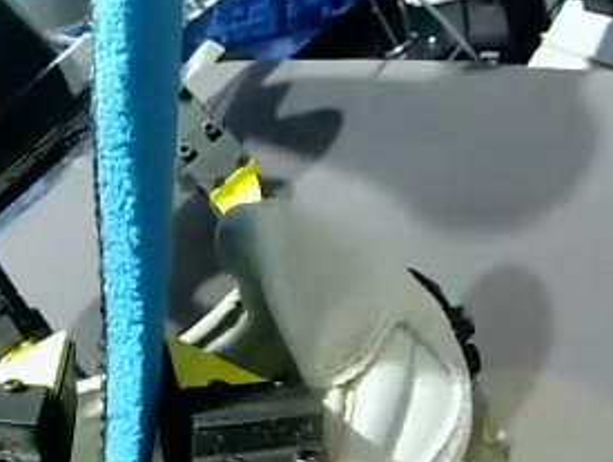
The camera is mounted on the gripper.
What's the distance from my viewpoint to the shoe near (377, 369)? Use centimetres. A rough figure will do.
About 10 cm.
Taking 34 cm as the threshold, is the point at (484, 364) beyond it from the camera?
No.
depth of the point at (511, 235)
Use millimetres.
216 mm from the camera.
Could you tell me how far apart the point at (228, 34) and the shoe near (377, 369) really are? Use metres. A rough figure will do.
~2.37 m
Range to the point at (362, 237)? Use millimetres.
274 mm.
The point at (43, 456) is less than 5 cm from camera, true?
No.
